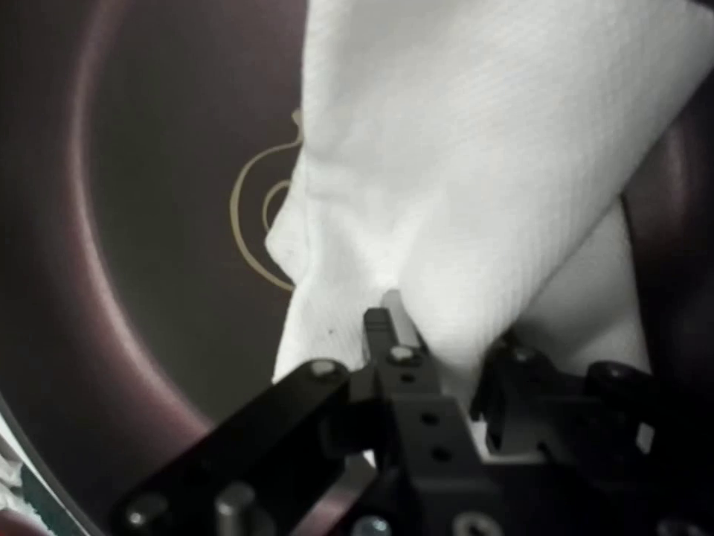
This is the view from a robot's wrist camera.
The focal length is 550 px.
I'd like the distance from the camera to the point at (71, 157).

243 mm

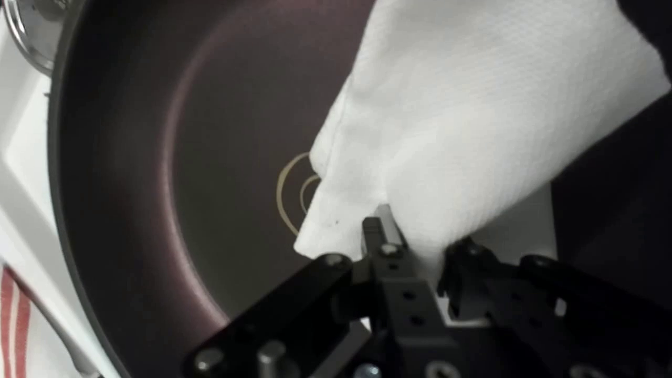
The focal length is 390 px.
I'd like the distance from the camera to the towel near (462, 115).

129 mm

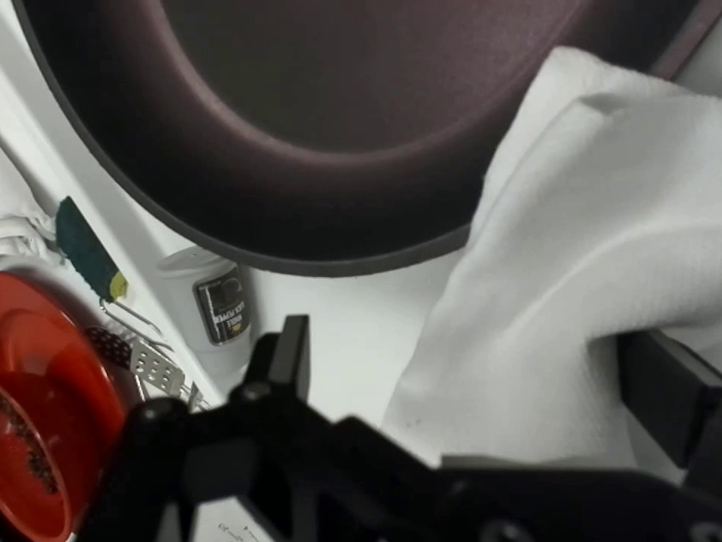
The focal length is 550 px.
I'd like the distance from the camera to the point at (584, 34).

194 mm

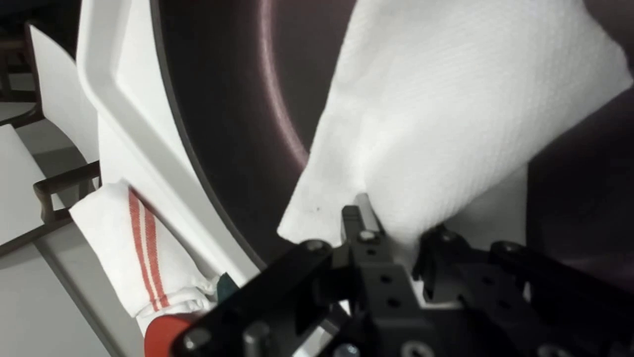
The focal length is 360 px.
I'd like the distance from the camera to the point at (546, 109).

112 mm

